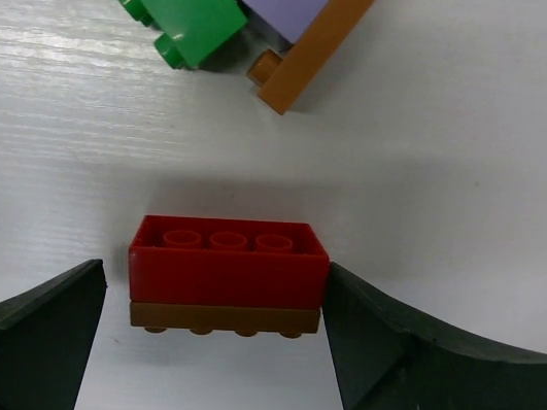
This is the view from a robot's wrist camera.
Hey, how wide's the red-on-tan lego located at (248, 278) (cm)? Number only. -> 4.1
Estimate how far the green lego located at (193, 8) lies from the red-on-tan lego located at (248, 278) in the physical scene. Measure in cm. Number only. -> 7.9
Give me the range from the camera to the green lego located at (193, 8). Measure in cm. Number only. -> 10.3
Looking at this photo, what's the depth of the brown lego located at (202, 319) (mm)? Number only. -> 134
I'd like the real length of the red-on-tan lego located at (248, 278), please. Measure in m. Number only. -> 0.063
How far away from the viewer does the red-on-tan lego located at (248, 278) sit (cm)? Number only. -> 12.9
